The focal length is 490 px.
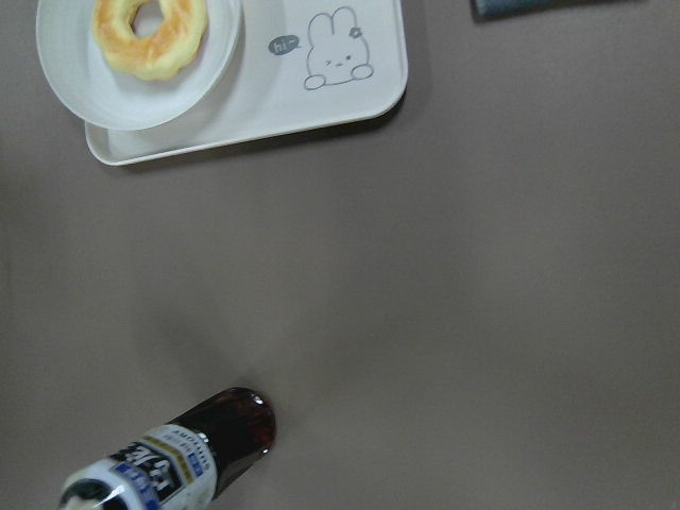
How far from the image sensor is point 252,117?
43.0 centimetres

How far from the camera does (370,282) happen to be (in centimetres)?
40.4

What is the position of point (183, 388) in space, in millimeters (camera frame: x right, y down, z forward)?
(-146, 125, 453)

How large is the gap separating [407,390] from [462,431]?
0.052 meters

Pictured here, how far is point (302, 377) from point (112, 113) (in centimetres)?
29.8

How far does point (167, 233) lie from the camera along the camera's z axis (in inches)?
18.03

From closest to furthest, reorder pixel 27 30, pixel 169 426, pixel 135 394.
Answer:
pixel 169 426
pixel 135 394
pixel 27 30

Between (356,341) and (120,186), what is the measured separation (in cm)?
27.2

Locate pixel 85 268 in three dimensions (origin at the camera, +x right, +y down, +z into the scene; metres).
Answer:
(-0.252, 0.015, 0.484)

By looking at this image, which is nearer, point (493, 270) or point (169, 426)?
point (169, 426)

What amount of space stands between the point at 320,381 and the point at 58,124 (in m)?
0.366

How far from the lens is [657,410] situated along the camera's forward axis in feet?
1.135

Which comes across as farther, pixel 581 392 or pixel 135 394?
pixel 135 394

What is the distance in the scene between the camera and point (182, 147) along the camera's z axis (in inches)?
17.72

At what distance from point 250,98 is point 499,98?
20.9 centimetres

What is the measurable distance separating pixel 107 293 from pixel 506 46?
0.416 meters

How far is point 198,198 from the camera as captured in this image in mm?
449

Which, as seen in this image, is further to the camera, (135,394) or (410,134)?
(135,394)

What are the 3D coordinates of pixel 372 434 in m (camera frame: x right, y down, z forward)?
(0.025, 0.148, 0.403)

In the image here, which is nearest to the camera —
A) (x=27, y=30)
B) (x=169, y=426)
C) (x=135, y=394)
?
(x=169, y=426)

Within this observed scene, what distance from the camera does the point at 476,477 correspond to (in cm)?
38.1

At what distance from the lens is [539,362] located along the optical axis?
1.207 feet

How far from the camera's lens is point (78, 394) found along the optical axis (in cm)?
48.6
